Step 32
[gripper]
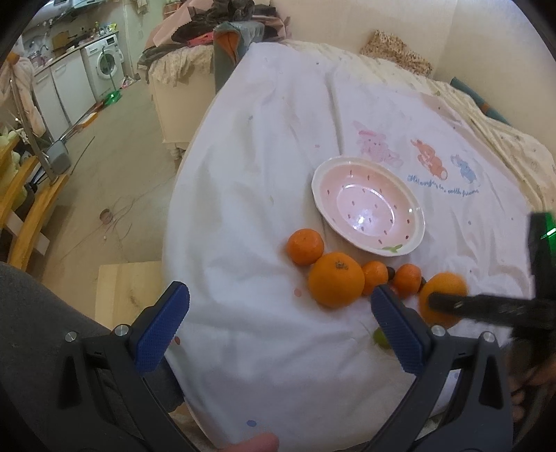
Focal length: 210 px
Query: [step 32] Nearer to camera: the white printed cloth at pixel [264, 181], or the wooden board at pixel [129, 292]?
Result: the white printed cloth
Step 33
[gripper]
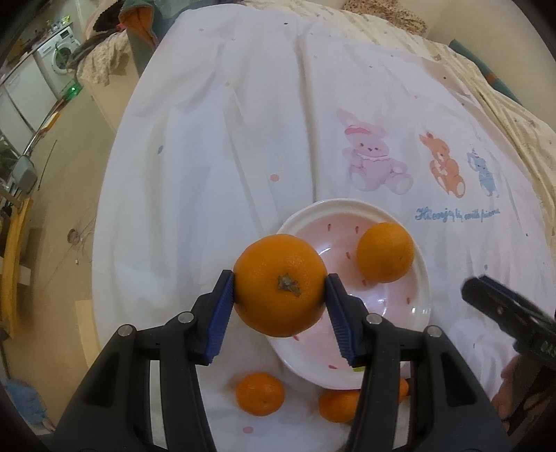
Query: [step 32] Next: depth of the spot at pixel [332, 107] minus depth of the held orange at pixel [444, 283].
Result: roughly 31.6 cm
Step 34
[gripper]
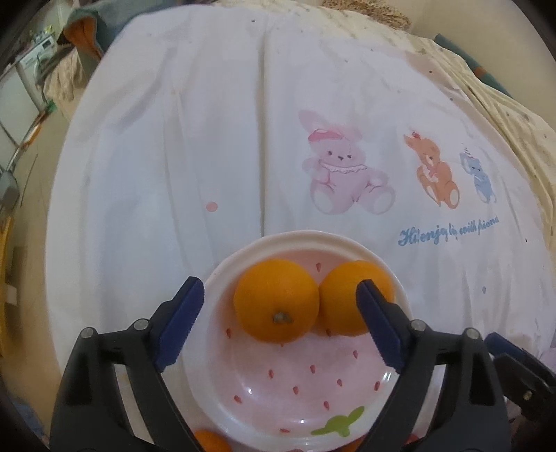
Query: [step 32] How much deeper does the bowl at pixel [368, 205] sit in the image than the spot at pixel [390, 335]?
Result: roughly 25.0 cm
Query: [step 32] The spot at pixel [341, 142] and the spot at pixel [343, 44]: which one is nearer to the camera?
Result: the spot at pixel [341, 142]
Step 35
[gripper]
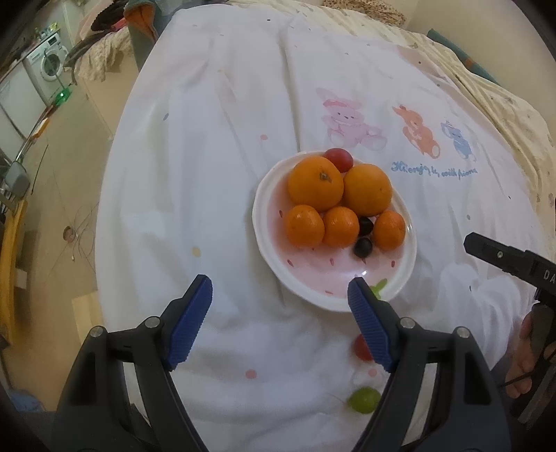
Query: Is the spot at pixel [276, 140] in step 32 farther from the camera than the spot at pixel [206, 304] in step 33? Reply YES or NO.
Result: YES
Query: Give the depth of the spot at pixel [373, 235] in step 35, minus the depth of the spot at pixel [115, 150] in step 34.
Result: 6.1 cm
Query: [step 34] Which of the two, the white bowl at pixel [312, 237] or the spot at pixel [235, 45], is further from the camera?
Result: the spot at pixel [235, 45]
